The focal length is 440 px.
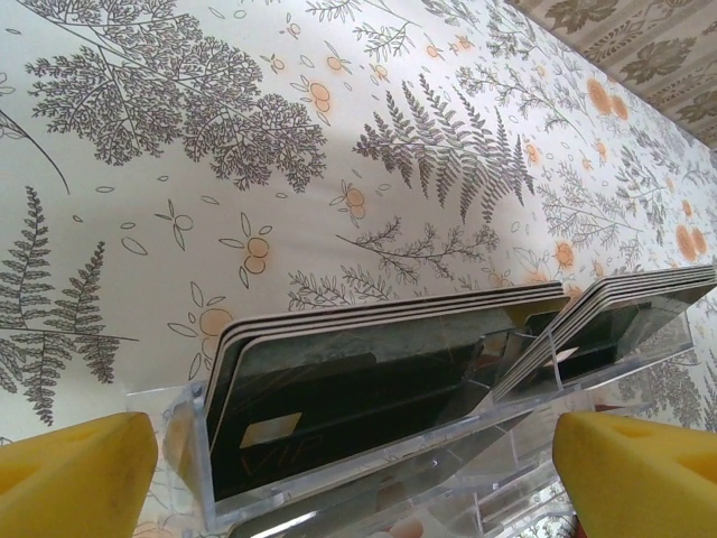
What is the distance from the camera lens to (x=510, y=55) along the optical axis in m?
0.354

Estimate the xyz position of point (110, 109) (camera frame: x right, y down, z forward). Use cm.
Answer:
(-9.9, -6.3, 16.9)

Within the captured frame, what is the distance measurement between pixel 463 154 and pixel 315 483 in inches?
9.71

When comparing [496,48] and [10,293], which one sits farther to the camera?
[496,48]

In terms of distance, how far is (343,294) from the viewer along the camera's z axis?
0.679 feet

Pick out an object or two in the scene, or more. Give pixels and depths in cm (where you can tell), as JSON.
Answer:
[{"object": "flowered counter", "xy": [169, 168], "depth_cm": 17.6}, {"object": "credit cards", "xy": [370, 371]}, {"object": "clear stand", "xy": [448, 460]}]

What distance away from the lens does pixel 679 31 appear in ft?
1.486

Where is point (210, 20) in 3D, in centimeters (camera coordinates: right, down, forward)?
(-7.2, -11.8, 20.5)

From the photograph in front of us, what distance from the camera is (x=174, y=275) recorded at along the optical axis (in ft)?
0.547

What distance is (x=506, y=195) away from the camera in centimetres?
30.0

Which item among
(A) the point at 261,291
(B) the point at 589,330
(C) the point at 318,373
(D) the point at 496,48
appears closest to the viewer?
(C) the point at 318,373

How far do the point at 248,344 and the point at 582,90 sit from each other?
455 mm

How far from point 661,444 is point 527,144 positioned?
29.8 centimetres

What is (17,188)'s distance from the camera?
0.146 m

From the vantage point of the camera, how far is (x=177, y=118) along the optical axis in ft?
0.601

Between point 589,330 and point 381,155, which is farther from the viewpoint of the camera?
point 381,155

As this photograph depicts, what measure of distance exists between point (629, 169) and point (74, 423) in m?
0.482

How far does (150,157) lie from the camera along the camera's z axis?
6.81 inches
